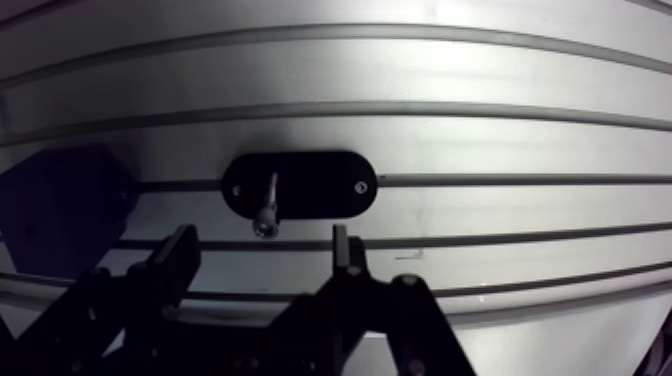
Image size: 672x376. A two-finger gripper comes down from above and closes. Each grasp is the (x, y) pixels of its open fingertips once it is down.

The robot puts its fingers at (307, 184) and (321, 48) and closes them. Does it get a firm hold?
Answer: No

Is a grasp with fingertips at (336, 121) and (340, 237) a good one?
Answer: Yes

